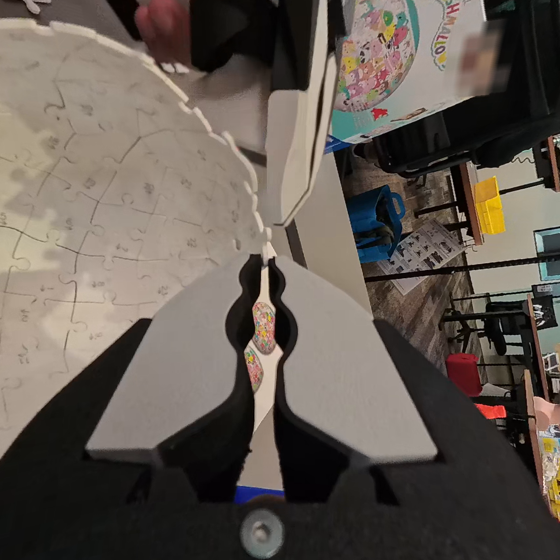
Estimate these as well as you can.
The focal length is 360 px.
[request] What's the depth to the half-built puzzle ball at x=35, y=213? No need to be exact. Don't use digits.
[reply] Six inches.
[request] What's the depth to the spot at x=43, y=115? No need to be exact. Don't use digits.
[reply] Five inches.
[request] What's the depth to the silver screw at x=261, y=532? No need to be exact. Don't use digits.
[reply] Two inches.
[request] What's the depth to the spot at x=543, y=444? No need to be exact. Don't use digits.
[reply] Eighty-four inches.
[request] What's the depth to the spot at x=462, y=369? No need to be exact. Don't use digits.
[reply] One hundred fifty-five inches.
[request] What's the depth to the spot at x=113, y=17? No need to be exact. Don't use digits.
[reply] Nine inches.
